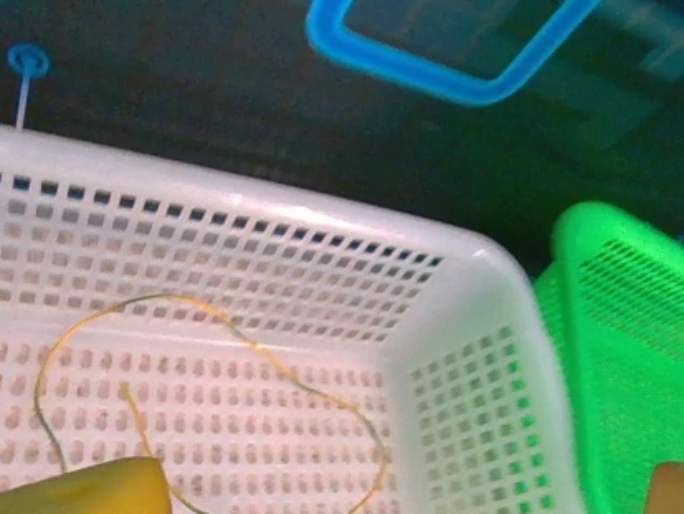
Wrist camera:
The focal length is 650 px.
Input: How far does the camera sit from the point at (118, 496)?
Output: about 83 mm
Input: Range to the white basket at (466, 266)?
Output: about 361 mm
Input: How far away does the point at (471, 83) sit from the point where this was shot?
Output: about 356 mm
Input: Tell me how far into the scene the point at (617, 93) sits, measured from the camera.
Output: about 374 mm
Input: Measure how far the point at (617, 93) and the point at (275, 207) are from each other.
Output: about 219 mm
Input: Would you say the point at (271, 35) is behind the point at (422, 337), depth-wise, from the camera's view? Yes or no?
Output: no
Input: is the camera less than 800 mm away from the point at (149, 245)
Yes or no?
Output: yes
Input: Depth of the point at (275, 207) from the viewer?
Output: about 314 mm
